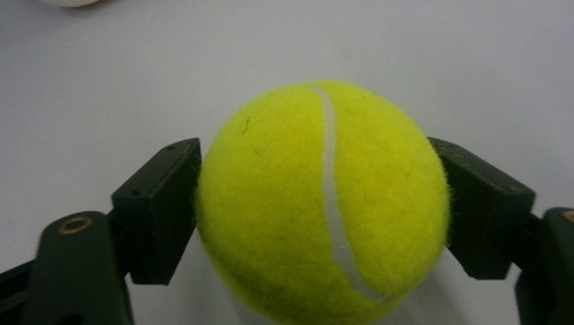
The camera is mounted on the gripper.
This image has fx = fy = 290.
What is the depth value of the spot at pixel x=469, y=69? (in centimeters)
It's about 13.0 cm away.
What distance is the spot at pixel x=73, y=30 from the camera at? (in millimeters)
About 161 mm.
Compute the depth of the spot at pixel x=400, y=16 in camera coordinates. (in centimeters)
14.3 cm, roughly.
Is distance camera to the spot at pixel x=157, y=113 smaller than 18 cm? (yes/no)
yes
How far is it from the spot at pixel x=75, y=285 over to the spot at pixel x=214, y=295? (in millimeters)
Roughly 65 mm.
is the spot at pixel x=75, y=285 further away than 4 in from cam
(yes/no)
no
